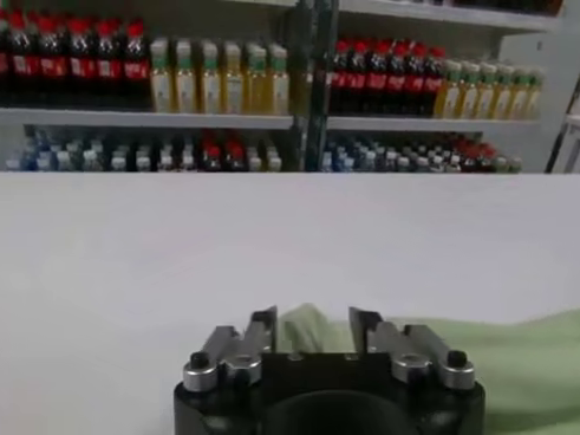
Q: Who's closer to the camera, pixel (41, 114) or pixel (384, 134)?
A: Pixel (41, 114).
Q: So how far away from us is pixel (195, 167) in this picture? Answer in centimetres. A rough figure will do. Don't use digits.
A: One hundred twenty-nine centimetres.
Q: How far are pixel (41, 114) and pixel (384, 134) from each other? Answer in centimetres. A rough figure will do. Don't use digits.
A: One hundred twenty-six centimetres.
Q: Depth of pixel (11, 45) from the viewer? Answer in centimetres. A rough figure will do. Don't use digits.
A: One hundred five centimetres.
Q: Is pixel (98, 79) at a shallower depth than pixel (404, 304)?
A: No.
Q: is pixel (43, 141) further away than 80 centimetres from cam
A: Yes.
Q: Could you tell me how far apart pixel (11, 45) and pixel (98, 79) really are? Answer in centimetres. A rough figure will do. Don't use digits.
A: Twenty-two centimetres.
